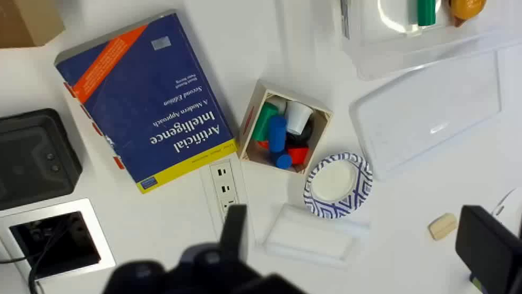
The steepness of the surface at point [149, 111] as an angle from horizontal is 1°.
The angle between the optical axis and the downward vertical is 28°.
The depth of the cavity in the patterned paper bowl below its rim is 3.0 cm.
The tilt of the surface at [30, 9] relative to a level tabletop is 79°.
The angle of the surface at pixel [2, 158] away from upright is 90°.
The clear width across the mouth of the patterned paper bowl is 13.6 cm.
